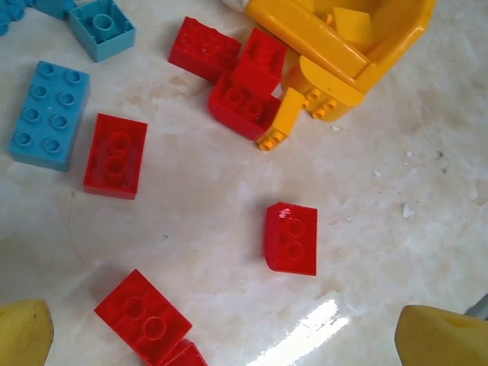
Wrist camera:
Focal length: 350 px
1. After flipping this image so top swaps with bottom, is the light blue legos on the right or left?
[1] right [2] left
2
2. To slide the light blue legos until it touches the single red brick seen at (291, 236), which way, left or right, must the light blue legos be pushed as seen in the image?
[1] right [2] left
1
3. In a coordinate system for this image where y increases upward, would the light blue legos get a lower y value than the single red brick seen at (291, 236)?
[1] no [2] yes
1
